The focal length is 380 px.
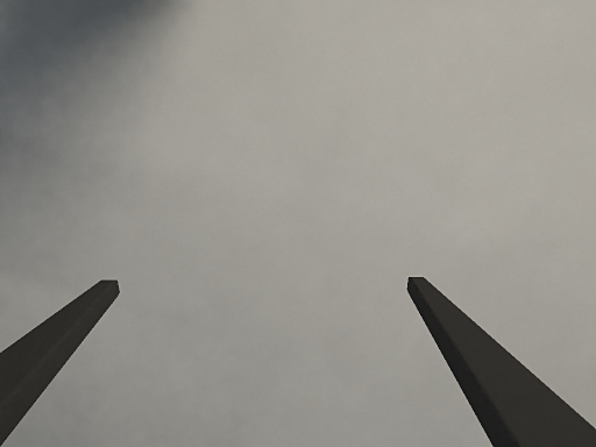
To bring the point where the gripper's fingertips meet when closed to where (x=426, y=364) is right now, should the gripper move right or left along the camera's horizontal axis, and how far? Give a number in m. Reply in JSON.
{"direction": "right", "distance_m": 0.110}

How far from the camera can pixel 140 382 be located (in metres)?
0.28

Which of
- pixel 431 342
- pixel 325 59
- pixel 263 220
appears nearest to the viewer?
pixel 325 59

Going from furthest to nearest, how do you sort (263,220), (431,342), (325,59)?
(431,342)
(263,220)
(325,59)

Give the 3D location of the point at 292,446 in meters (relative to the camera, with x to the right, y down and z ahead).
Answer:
(-0.004, 0.183, 0.313)

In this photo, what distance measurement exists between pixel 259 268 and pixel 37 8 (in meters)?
0.18

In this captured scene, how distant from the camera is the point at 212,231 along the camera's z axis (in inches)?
9.44

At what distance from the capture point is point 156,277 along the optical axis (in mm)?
250

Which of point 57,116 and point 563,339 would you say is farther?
point 563,339

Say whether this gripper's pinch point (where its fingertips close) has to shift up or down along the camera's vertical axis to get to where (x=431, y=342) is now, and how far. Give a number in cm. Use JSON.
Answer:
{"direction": "down", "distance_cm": 6.4}

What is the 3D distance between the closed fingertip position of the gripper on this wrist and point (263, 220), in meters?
0.10

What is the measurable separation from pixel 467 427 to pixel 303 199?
0.797 ft

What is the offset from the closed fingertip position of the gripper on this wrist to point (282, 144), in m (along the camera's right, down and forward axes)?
(0.004, -0.069, 0.077)

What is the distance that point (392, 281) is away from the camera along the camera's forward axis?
260 millimetres

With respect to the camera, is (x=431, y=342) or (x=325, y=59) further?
(x=431, y=342)

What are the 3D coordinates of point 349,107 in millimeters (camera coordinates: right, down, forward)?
(29, -66, 217)

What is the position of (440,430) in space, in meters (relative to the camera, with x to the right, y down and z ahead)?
(0.118, 0.170, 0.315)

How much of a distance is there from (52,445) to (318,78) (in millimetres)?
336

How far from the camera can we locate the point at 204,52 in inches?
7.96

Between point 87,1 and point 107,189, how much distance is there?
0.10m

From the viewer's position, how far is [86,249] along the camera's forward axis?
0.787 feet

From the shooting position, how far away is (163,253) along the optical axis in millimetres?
244

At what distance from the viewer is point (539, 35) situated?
20.8cm

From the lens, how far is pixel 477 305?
271 millimetres

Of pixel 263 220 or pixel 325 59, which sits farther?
pixel 263 220

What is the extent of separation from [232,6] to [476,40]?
0.13 meters

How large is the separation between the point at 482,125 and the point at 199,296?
8.14 inches
